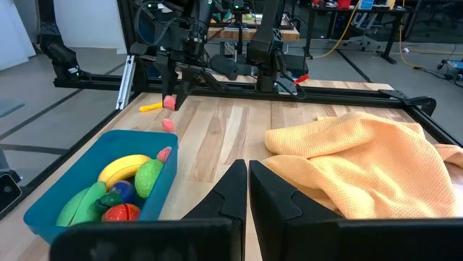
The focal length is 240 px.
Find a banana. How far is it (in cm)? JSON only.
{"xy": [119, 170], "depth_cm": 35.5}
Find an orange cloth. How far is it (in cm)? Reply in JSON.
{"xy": [359, 159], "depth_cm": 40.3}
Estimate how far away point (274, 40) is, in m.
0.563
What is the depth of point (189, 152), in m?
0.453
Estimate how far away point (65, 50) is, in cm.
65.5
